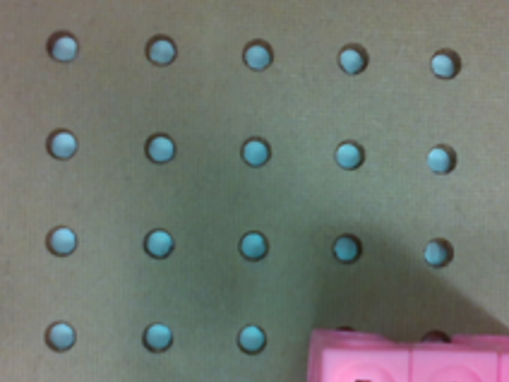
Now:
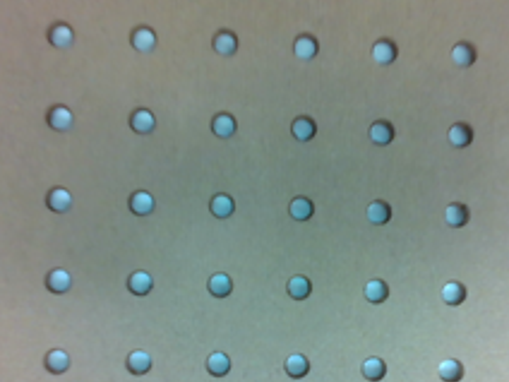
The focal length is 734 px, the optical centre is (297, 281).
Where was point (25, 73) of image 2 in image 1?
out of view
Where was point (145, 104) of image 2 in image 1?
[164, 30]
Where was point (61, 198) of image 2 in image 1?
[64, 142]
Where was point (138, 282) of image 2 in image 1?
[156, 243]
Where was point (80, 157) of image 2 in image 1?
[87, 93]
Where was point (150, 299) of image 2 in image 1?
[170, 263]
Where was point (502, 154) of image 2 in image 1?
out of view
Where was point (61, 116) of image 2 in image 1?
[64, 45]
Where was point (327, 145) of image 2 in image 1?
[380, 81]
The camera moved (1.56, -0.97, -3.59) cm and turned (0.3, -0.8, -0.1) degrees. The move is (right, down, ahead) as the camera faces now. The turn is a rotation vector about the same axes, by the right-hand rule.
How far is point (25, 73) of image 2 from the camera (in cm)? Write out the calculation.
Match in image 1: out of view, so can't triangulate
Depth by eye ≈ 23.0 cm
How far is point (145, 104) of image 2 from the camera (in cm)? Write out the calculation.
Match in image 1: (164, 30)
Lens distortion: small
Corrected for the turn = (164, 30) rotated by (-0.3, 0.8, 0.1) degrees = (175, 35)
Disparity in y = 35 - 104 = -69 px
Pixels from centre = 35 - 281 = -246 px
Depth = (focal length * move down - pixels from centre * move ahead) / disparity = (734 * (-0.97) - (-246) * (-3.59)) / (-69) = (-711.98 - 883.14) / (-69) = -1595.12 / (-69) = 23.1 cm
